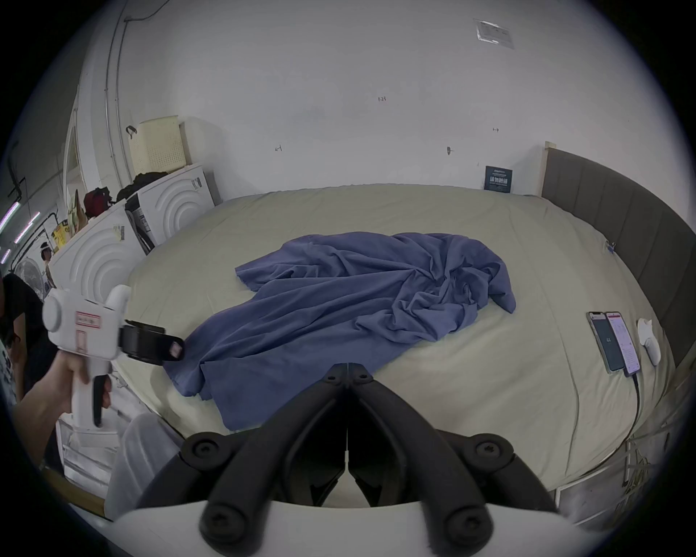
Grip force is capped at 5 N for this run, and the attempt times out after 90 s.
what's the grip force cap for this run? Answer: The grip force is capped at 5 N.
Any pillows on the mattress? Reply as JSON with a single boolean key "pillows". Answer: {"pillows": false}
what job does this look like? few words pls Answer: Spreading or folding cloth on a bed
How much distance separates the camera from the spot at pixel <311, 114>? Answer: 919 millimeters
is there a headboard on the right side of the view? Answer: Yes, there's a grey padded headboard on the right.
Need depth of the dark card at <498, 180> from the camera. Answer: 889 millimeters
